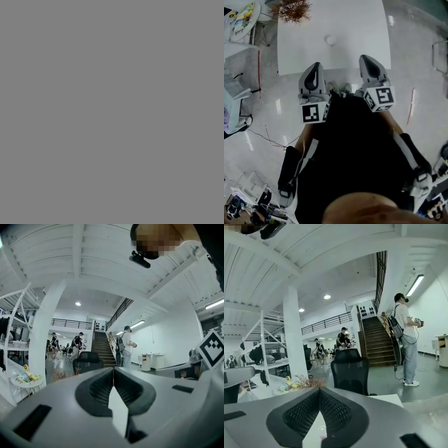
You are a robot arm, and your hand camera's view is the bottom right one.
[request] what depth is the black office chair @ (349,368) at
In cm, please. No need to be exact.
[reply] Around 104 cm.
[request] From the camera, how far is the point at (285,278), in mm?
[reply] 1487 mm.
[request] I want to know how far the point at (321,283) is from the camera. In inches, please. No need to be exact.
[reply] Looks like 195 in.
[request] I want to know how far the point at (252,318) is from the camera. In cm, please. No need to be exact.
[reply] Approximately 221 cm.
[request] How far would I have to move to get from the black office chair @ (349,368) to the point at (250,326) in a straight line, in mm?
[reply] 4326 mm
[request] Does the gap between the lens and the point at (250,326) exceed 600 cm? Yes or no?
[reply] No.
